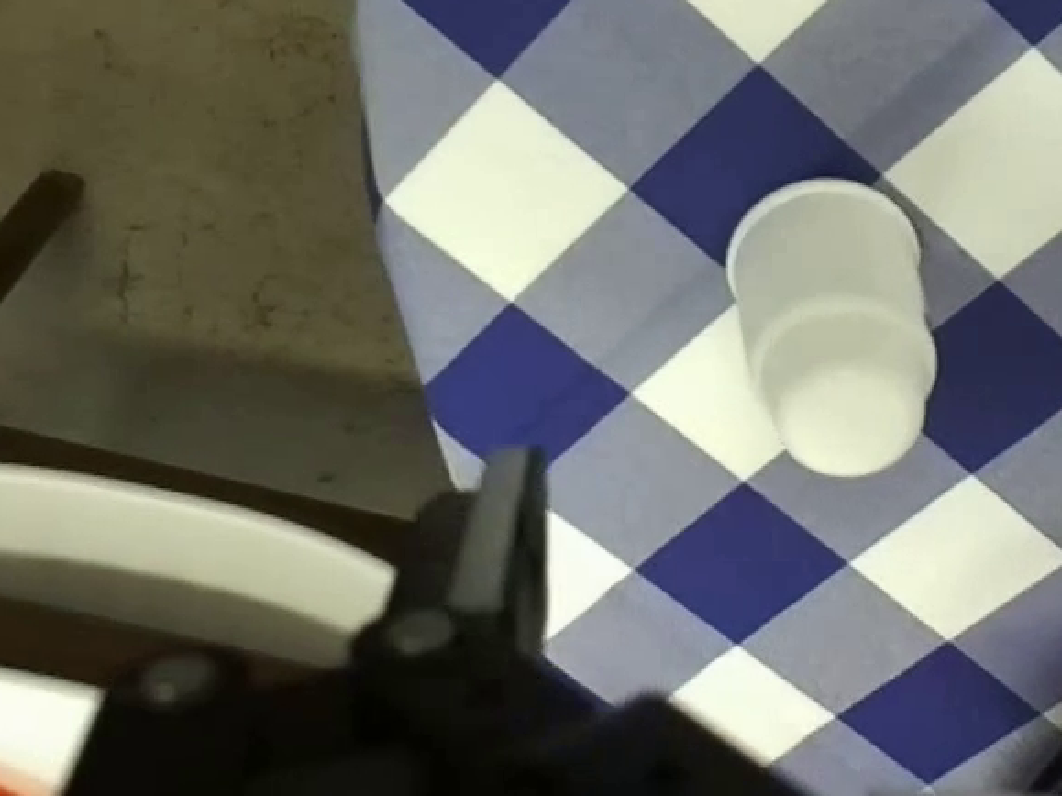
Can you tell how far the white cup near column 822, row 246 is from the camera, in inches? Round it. Maybe 12 in.
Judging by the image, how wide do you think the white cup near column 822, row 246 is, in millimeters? Best guess: 38 mm.
